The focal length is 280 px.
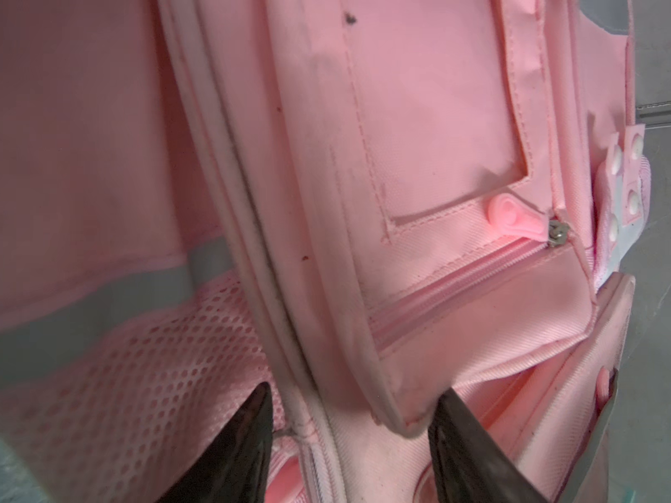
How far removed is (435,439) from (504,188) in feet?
0.268

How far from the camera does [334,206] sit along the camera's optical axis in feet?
0.227

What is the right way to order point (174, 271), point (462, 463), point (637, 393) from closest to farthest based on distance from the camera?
point (462, 463)
point (174, 271)
point (637, 393)

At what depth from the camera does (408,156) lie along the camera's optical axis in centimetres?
8.1

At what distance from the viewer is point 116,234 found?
0.080 metres

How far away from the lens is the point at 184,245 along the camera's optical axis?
90 mm

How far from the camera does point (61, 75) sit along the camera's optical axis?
2.61 inches

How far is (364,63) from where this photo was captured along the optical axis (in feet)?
0.236

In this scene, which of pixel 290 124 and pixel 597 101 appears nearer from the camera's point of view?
pixel 290 124

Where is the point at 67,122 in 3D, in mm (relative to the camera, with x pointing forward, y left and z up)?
(69, 63, 29)

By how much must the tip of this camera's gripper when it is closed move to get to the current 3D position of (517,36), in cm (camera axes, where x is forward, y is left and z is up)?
(0.5, -6.5, 12.5)

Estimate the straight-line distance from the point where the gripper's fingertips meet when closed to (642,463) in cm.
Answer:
83.7

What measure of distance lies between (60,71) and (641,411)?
2.958 ft

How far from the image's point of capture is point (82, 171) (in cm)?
7.3

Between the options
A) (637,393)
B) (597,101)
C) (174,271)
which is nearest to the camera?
(174,271)

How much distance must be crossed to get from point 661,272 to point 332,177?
78.6cm

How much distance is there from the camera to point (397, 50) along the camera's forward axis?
7.7 cm

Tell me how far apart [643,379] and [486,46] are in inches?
30.99

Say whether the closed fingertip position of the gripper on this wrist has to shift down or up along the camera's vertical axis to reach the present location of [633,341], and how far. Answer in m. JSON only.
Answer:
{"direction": "down", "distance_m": 0.127}

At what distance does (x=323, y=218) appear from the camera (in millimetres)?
70

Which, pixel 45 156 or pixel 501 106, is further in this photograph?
pixel 501 106

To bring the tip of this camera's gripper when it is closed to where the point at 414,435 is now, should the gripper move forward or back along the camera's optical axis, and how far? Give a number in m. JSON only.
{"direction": "back", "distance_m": 0.024}

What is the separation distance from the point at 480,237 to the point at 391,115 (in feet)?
0.157

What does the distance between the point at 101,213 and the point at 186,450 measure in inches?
2.59

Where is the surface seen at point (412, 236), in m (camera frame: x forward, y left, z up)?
(0.081, -0.023, 0.004)

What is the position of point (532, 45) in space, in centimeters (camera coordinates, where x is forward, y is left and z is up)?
(10.5, -7.9, 7.7)

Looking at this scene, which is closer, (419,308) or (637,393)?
(419,308)
